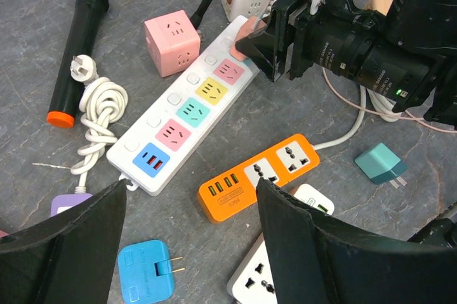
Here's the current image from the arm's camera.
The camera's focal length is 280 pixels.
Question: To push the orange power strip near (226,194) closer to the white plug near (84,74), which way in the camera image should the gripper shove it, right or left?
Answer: left

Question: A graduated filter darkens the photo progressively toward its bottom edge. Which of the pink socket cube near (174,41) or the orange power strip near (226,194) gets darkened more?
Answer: the orange power strip

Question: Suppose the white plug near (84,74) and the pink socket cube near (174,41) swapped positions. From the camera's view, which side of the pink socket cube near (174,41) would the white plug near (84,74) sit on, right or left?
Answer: right

